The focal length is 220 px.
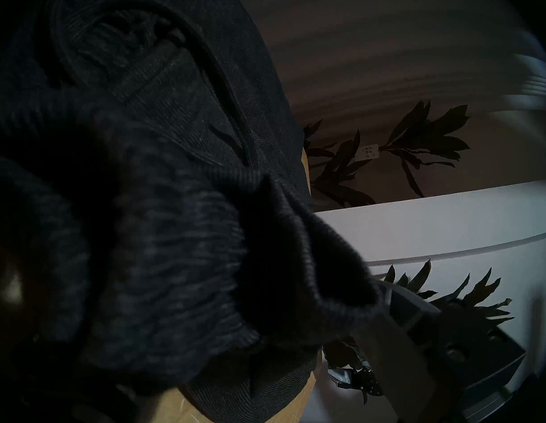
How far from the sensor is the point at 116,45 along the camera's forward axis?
5.9 cm

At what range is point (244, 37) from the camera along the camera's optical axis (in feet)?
0.651

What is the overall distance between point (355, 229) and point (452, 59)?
950 mm

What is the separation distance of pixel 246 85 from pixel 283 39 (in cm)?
80.6

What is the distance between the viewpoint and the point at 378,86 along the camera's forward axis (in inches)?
39.73

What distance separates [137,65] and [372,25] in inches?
40.16

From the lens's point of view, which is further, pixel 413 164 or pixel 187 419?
pixel 413 164

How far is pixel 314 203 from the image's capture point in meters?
1.244

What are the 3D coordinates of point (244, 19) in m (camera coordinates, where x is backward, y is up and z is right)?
(-0.198, 0.200, -0.030)

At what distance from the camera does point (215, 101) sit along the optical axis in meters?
0.123

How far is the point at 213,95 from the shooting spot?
119 mm

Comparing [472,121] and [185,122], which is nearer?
[185,122]

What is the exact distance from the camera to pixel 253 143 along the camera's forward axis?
17.1 cm

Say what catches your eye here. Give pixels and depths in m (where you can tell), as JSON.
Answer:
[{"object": "plant", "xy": [422, 139], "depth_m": 1.014}, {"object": "black pants", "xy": [175, 239]}]

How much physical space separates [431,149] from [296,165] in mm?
1008

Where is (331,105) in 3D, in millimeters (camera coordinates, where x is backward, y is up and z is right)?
(-1137, 572, 317)

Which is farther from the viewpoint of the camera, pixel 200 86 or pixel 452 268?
pixel 452 268

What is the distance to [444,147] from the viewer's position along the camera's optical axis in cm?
96.6
